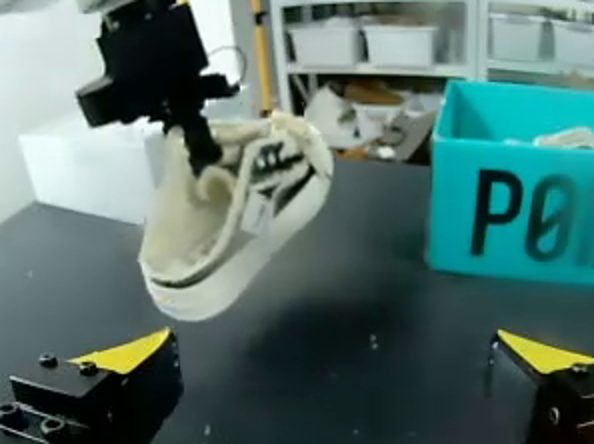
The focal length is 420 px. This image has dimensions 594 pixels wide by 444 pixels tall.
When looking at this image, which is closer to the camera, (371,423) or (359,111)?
(371,423)

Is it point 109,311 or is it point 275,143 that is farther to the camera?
point 109,311

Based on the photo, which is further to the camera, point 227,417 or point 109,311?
point 109,311

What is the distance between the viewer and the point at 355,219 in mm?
580

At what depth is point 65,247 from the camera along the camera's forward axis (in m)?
0.594

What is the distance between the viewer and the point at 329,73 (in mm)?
2437

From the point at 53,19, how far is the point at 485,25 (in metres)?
2.070

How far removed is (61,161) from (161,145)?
0.234 m

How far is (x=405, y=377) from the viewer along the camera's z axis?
1.111ft

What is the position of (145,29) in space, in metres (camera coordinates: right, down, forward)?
(-0.117, -0.141, 0.280)

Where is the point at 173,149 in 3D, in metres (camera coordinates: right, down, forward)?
(-0.109, -0.062, 0.356)

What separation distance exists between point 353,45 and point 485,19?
76.8 centimetres

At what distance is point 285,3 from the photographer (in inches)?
91.41

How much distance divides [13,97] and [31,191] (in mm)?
392

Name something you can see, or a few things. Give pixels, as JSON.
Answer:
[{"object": "shoe", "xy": [225, 219]}]

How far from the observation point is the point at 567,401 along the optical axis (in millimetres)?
71

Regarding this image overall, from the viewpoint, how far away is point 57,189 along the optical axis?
70.3 centimetres

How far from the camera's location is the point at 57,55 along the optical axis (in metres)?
1.478
